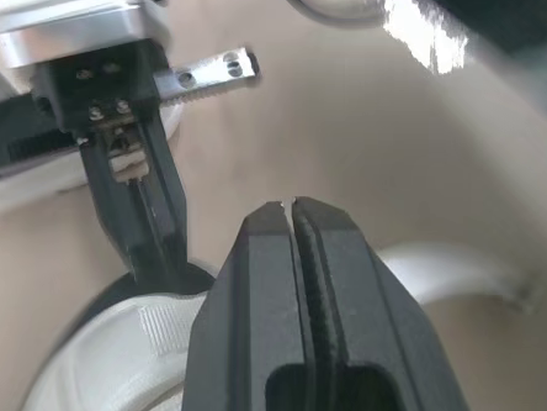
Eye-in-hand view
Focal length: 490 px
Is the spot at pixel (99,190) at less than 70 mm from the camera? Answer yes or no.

no

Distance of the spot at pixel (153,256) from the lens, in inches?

That's 7.1 in.

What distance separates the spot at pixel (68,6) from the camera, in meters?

It's 0.128 m away.

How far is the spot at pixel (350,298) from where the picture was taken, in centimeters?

Its depth is about 6.6 cm.

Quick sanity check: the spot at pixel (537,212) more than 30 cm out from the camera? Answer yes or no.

no

